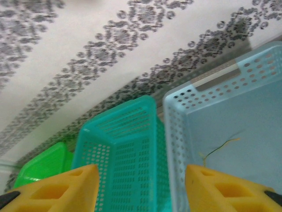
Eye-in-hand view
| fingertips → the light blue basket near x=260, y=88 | 316mm. |
